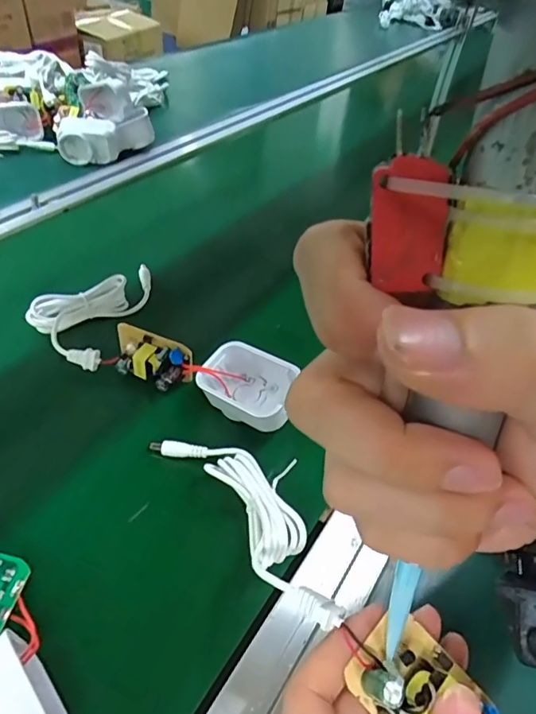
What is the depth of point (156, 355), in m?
0.351
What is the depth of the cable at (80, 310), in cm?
41.1
